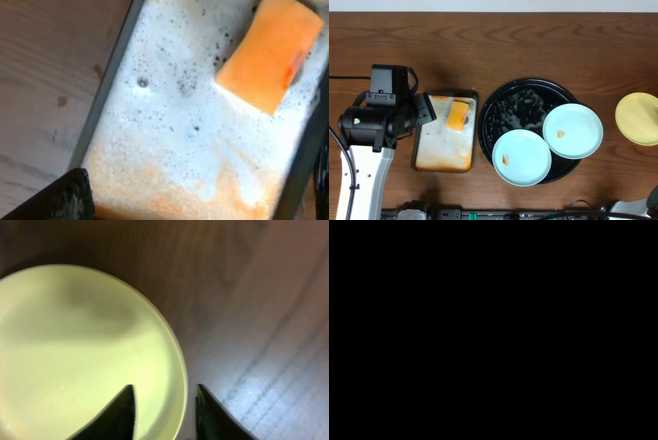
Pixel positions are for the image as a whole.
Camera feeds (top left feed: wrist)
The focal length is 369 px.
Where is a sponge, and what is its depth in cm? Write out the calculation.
Location: (270, 49)
Endpoints: (242, 100), (299, 3)
Size in pixels = √((299 − 242)² + (100 − 3)²) = 113 px
Actual size ≈ 9.5 cm
Distance from the camera = focal length × actual size / size in pixels = 369 × 9.5 / 113 = 31.0 cm
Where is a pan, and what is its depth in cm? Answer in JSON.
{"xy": [179, 136], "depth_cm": 32.0}
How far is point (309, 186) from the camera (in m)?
0.341
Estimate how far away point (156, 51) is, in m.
0.316
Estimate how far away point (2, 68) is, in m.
0.311
